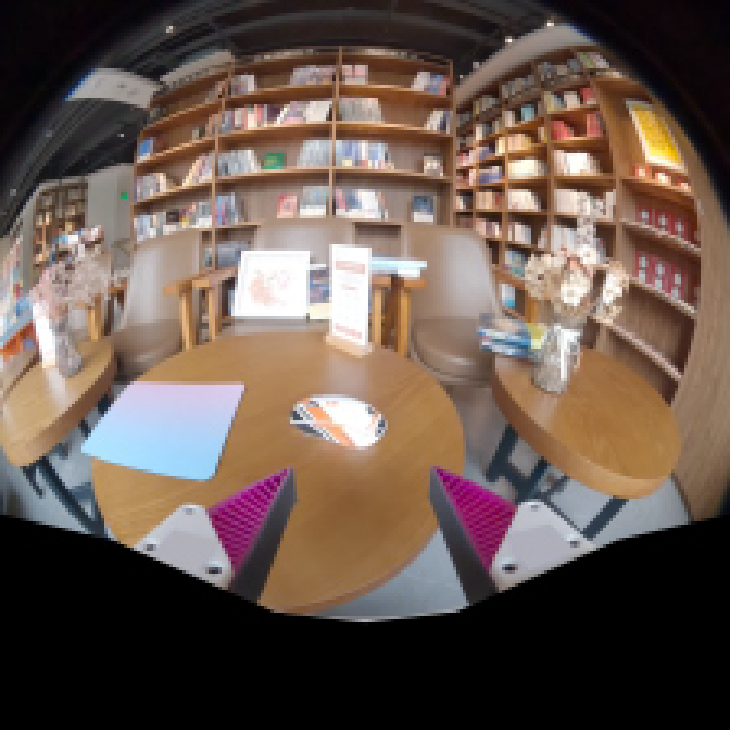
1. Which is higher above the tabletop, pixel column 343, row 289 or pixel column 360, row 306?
Pixel column 343, row 289.
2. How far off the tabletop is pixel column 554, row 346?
Approximately 3.7 in.
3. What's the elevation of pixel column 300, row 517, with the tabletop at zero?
Approximately 0.0 in.
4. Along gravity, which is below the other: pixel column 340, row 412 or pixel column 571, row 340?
Pixel column 340, row 412.
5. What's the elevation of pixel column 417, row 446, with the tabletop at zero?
Approximately 0.0 in.
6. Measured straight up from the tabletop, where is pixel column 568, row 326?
Approximately 5.4 in.
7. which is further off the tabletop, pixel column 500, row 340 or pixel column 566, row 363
Pixel column 566, row 363.
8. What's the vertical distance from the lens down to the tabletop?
Approximately 10.1 in.
